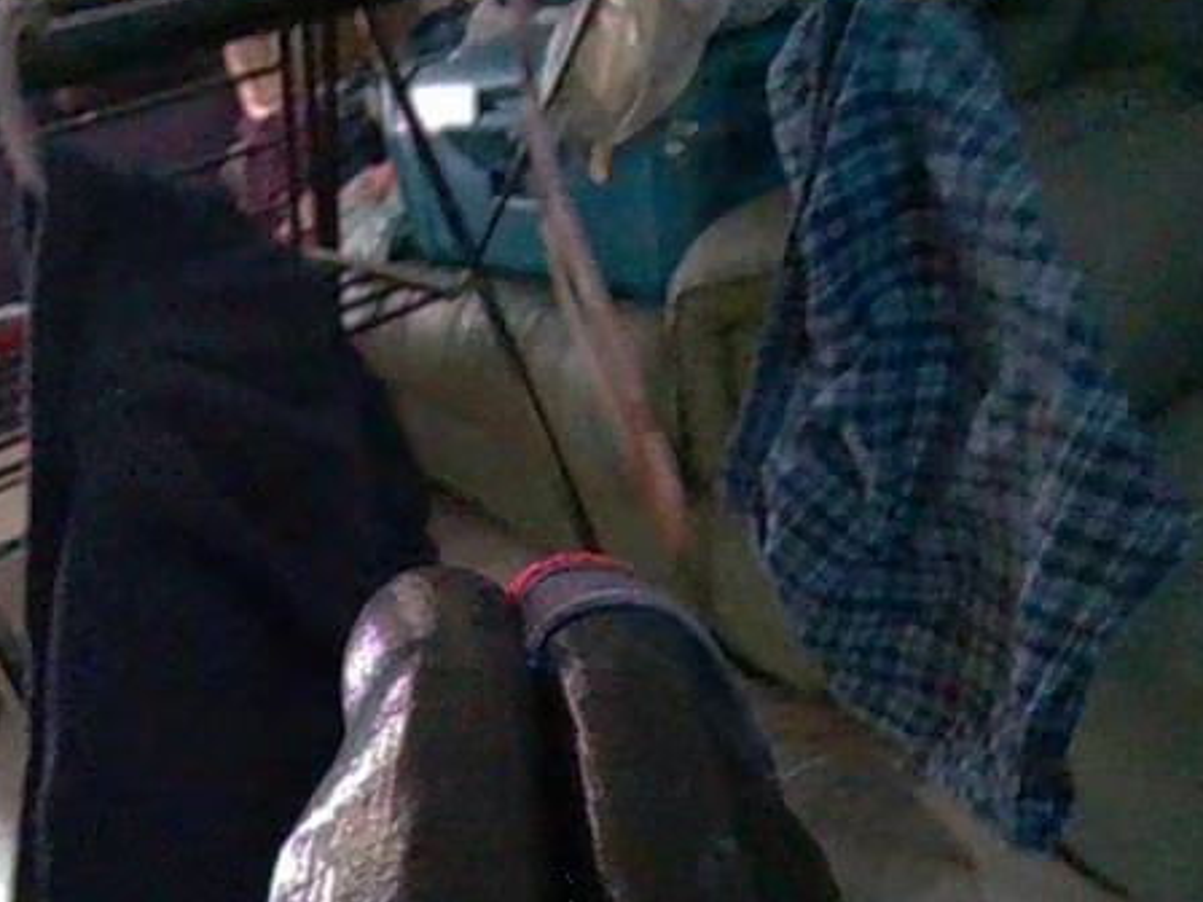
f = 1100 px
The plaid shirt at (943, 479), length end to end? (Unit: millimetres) 375 mm
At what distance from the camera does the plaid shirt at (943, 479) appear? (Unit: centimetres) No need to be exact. 51 cm
